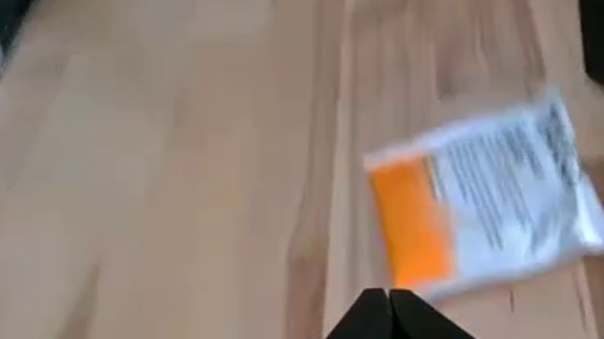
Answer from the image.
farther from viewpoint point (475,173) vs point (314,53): point (314,53)
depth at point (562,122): 7.9 in
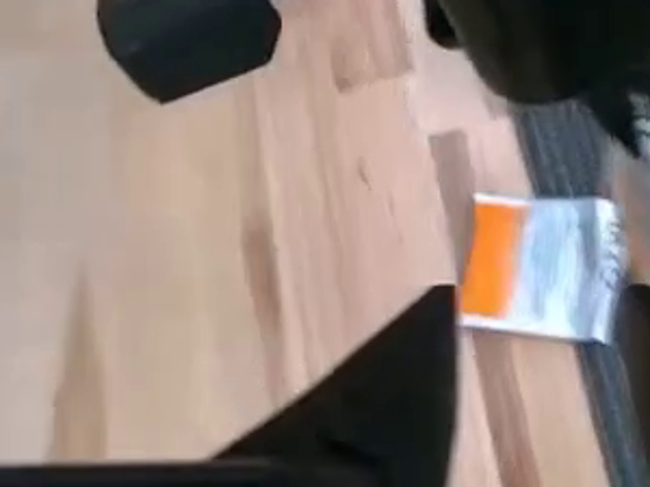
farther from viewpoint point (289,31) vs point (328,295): point (289,31)
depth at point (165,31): 5.0 in
